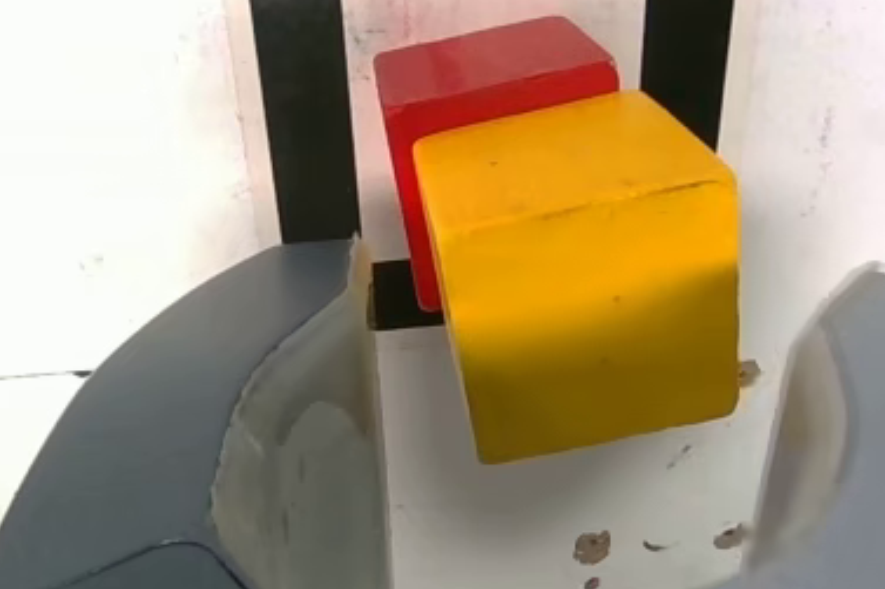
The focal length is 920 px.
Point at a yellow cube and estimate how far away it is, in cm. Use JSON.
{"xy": [590, 322], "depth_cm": 12.8}
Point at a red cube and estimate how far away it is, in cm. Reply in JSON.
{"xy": [480, 64], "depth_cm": 16.4}
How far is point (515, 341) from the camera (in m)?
0.13
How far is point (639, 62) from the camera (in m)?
0.19
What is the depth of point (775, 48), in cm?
19.0
